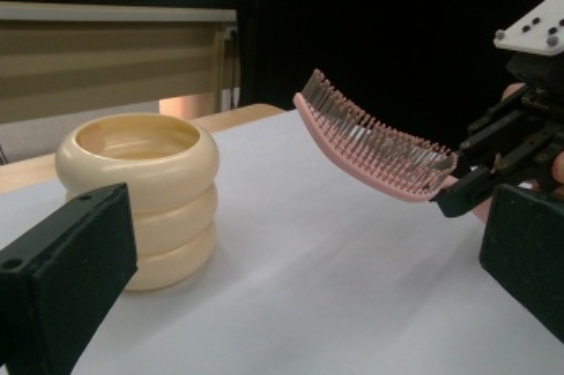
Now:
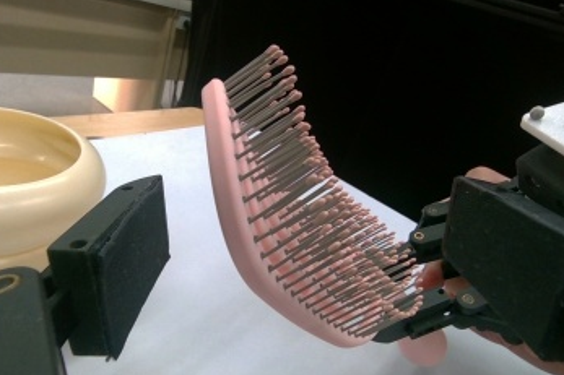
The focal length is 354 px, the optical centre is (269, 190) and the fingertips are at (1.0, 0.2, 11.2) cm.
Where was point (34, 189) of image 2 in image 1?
[171, 161]
